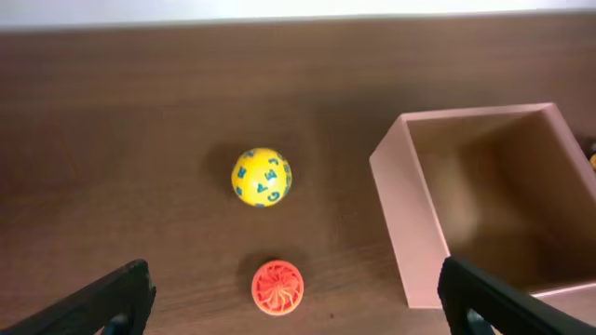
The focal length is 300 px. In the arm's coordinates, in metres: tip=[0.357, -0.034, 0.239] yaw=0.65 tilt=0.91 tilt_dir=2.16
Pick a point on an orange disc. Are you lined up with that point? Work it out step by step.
Orange disc: at (277, 286)
Going straight down, the gripper lands at: (277, 300)
Error right in the picture ≈ -0.001 m
Error up in the picture ≈ 0.013 m
Picture right, in the arm's axes = (cos(yaw), sin(yaw)) = (cos(0.65), sin(0.65)) = (0.796, 0.605)
Picture up, in the arm's axes = (-sin(yaw), cos(yaw)) = (-0.605, 0.796)
Move = error right · picture right + error up · picture up = -0.001 · (0.796, 0.605) + 0.013 · (-0.605, 0.796) = (-0.009, 0.010) m
New position = tip + move = (0.357, -0.034) + (-0.009, 0.010) = (0.348, -0.024) m
Length of the move = √((-0.009)² + 0.010²) = 0.013 m
Lined up (within 0.02 m)? 0.013 < 0.02, so yes
